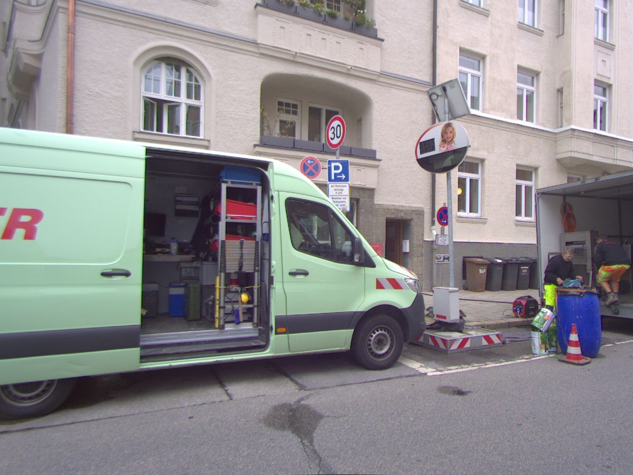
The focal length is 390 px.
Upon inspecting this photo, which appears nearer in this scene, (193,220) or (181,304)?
(181,304)

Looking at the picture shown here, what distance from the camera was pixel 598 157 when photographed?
15.1m

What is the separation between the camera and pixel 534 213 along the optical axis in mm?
8497

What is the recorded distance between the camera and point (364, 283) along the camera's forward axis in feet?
16.1

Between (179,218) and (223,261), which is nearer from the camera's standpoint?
(223,261)

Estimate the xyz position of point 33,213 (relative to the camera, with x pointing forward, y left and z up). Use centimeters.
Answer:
(367, 253, 20)

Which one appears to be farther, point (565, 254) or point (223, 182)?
point (565, 254)

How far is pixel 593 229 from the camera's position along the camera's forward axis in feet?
26.0

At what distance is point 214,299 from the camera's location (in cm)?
466

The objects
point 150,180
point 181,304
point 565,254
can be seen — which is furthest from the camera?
point 565,254

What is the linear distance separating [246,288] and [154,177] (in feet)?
6.75

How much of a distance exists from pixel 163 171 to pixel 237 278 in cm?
180

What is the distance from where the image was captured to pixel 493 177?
539 inches

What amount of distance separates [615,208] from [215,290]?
33.2ft

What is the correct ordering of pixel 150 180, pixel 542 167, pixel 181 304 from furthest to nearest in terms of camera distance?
pixel 542 167 > pixel 150 180 > pixel 181 304

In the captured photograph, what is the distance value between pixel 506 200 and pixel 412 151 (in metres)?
8.94

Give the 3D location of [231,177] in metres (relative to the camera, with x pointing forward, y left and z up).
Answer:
(4.70, 1.00, 0.68)

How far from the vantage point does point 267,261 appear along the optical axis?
14.7 feet

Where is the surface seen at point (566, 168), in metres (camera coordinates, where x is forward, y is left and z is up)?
(15.16, -10.13, 2.70)

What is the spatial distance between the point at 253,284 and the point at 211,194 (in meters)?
1.75

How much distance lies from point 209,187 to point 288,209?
1711mm

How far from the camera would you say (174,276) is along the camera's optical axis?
19.3ft

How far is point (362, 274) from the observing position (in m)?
4.87
